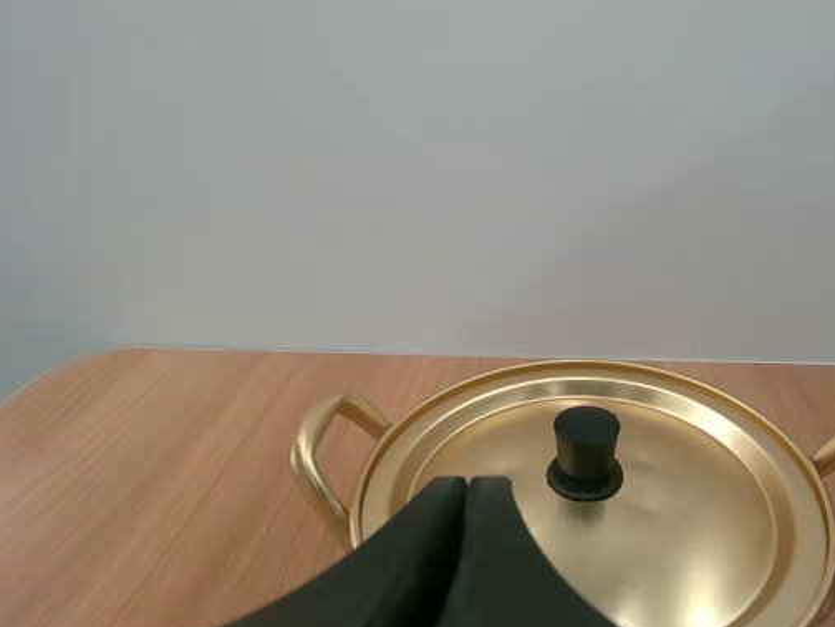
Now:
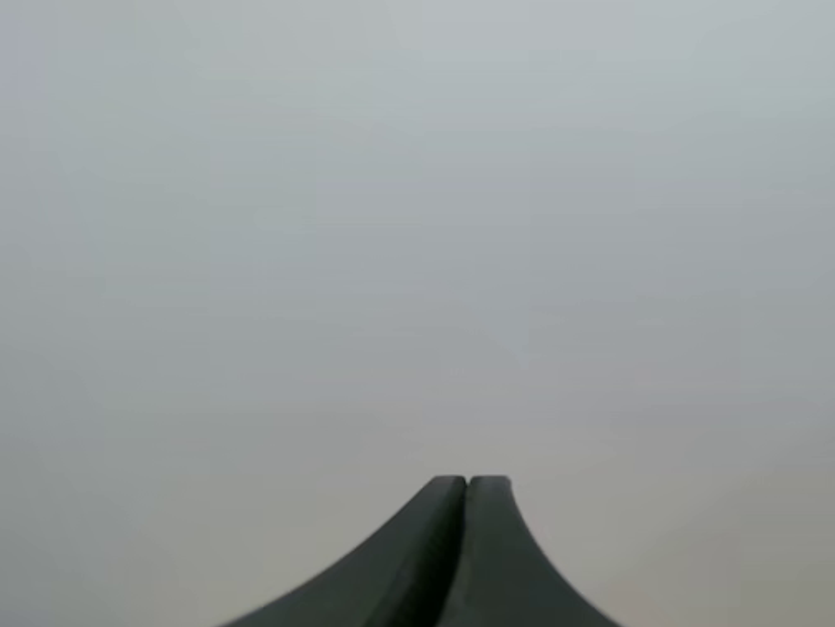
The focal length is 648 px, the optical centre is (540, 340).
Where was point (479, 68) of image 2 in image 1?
out of view
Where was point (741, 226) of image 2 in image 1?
out of view
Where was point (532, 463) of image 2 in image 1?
[525, 60]
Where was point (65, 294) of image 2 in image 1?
out of view
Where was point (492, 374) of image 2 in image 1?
out of view
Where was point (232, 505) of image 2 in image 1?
[157, 117]
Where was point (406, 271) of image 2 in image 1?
out of view
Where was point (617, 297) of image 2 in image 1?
out of view
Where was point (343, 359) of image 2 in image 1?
out of view
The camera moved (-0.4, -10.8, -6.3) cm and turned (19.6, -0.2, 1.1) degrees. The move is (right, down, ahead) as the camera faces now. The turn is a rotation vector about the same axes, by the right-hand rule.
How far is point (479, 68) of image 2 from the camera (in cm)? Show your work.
In image 1: out of view, so can't triangulate
Estimated depth ≈ 37.0 cm
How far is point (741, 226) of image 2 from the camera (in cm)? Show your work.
In image 1: out of view, so can't triangulate
Estimated depth ≈ 39.7 cm
